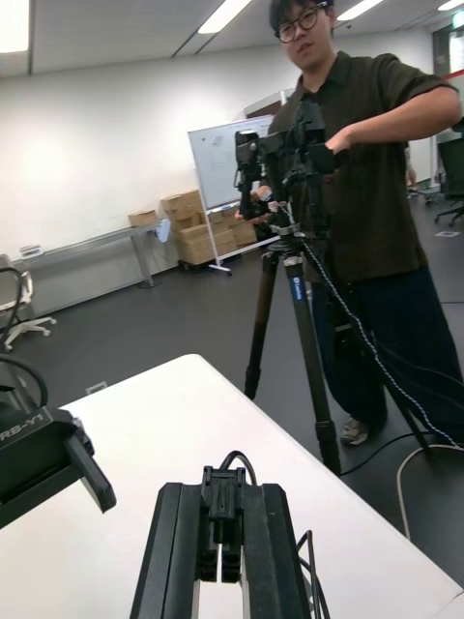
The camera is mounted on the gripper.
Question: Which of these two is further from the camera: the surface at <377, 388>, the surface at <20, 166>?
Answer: the surface at <20, 166>

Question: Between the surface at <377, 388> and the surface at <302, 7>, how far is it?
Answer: 1.37 metres

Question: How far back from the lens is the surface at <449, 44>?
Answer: 5.62 metres

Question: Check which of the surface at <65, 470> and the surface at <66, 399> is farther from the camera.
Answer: the surface at <66, 399>

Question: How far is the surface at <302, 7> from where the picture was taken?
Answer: 1.00 metres

